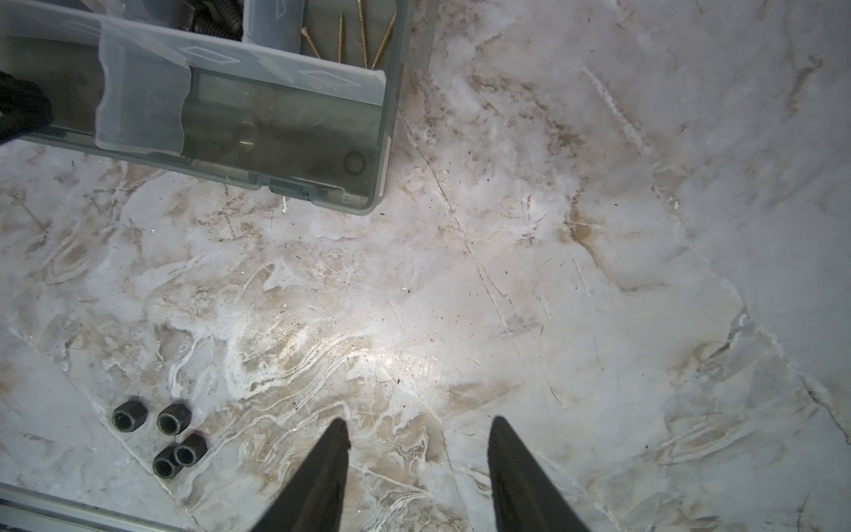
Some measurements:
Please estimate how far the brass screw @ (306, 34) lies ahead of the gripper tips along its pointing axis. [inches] The brass screw @ (306, 34) is 7.0 inches ahead.
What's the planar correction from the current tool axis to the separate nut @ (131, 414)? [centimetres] Move 24.1 centimetres to the left and 13.2 centimetres down.
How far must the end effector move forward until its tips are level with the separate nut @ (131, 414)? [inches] Approx. 4.4 inches.
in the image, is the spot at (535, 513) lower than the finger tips Yes.
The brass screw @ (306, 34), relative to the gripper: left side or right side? Should be left.
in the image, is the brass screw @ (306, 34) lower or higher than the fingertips In the image, the brass screw @ (306, 34) appears higher than the fingertips.
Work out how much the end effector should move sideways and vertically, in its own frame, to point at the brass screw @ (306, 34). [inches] In the gripper's own frame, pointing the fingers straight at the brass screw @ (306, 34) calls for a shift of 2.8 inches to the left and 4.9 inches up.
